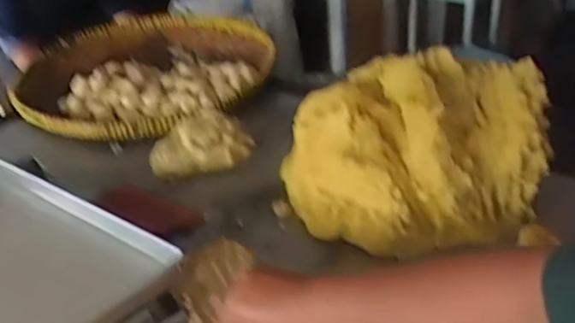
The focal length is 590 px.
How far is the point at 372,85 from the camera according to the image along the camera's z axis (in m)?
0.84

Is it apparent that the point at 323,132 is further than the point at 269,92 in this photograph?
No

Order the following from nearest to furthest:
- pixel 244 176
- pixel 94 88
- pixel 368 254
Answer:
1. pixel 368 254
2. pixel 244 176
3. pixel 94 88

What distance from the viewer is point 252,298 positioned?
1.865 feet

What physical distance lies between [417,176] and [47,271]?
51.4 cm

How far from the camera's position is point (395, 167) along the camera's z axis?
2.401 feet

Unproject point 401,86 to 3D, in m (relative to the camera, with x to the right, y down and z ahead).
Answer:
(0.150, -0.098, 0.775)

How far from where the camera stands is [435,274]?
0.49 m

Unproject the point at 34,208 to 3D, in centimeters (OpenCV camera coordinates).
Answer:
(-36.4, 6.7, 85.3)

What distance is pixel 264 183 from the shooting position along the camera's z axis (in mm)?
922

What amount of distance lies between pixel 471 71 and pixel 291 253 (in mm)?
338

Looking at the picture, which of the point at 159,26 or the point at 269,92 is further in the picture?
the point at 159,26

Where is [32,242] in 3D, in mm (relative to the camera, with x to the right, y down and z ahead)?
(-341, 108, 792)

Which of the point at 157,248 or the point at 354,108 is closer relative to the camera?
the point at 157,248

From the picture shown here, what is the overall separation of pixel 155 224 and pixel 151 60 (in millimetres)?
703

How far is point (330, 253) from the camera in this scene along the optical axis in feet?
2.42

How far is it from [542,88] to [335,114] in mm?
259

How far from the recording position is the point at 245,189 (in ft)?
3.05

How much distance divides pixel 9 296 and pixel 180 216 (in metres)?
0.26

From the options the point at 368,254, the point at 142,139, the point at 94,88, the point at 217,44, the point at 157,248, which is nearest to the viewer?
the point at 157,248

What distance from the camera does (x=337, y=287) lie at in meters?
0.53

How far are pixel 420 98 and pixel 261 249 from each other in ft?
0.90

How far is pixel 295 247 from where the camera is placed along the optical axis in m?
0.75
